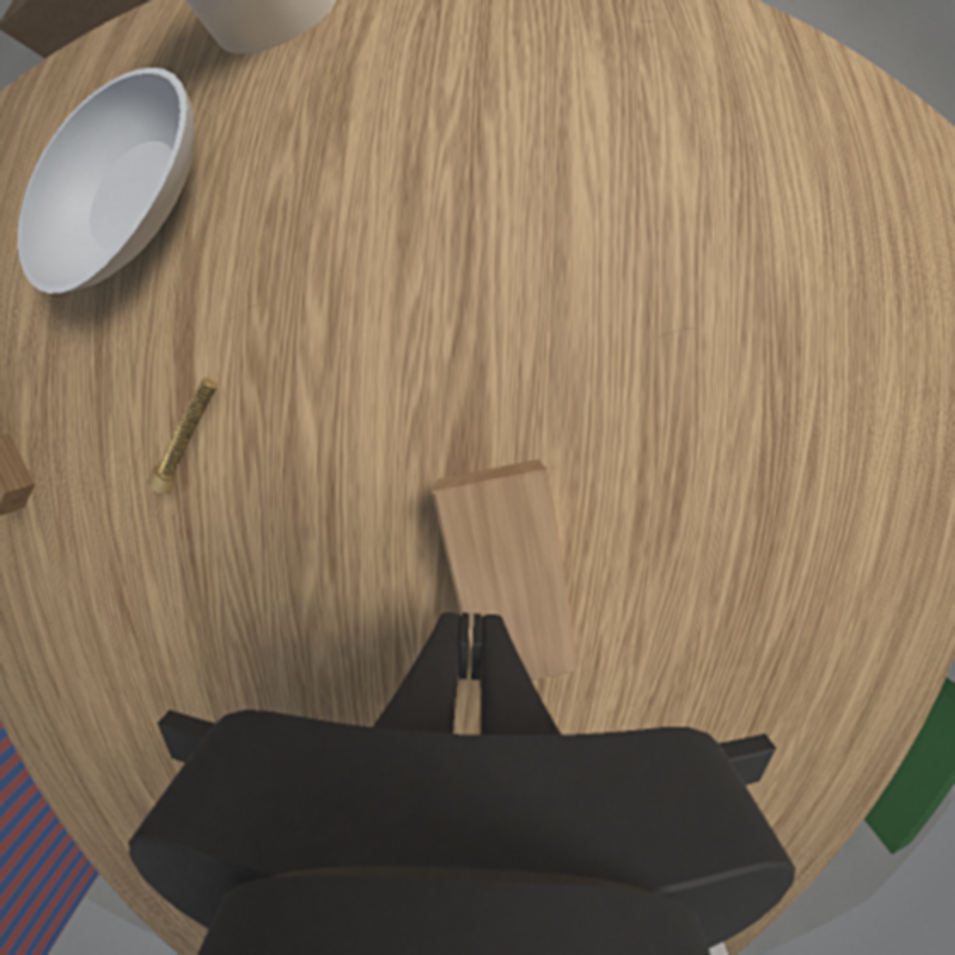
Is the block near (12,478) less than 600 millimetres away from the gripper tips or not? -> Yes.
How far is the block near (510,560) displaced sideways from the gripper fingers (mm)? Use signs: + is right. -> 13
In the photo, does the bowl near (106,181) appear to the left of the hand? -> Yes.
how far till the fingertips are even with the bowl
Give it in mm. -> 44
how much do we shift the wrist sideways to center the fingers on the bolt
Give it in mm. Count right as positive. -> -121
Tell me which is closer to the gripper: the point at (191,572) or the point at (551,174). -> point at (191,572)
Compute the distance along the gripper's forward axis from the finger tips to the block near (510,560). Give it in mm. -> 28
